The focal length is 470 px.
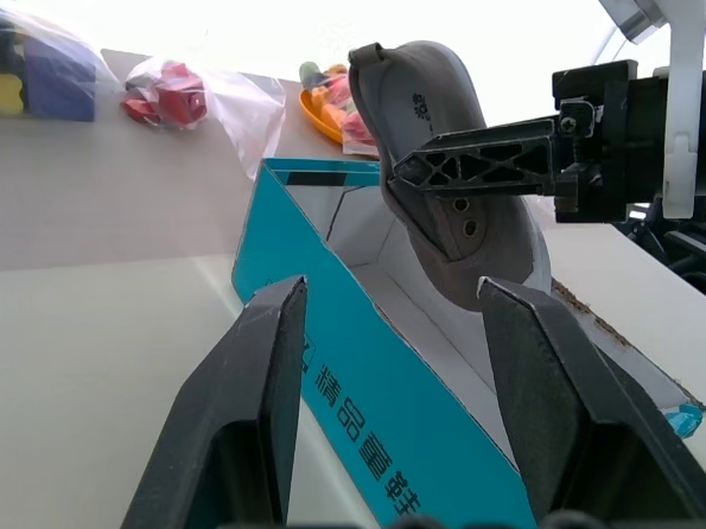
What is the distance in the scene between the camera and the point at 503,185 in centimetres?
19.2

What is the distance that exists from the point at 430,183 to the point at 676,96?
0.317 feet

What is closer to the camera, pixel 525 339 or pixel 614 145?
pixel 525 339

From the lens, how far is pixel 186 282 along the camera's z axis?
0.300 meters

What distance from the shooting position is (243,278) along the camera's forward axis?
0.961ft

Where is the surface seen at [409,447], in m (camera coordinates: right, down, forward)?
(0.025, 0.080, 0.201)

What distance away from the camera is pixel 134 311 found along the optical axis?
268 millimetres

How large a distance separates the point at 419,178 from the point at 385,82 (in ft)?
0.165

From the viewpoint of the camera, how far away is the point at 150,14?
0.669 m

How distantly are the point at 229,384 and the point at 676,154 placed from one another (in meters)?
0.167

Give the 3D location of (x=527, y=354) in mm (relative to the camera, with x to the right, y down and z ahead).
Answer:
(28, 15, 75)

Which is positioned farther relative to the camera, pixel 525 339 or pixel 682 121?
pixel 682 121

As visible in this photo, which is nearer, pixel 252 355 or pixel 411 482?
pixel 252 355

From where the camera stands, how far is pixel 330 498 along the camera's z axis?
0.221 m

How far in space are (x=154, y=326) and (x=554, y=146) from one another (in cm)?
22.3

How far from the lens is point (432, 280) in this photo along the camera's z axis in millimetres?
257

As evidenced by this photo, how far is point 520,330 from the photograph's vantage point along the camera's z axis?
7.9 cm
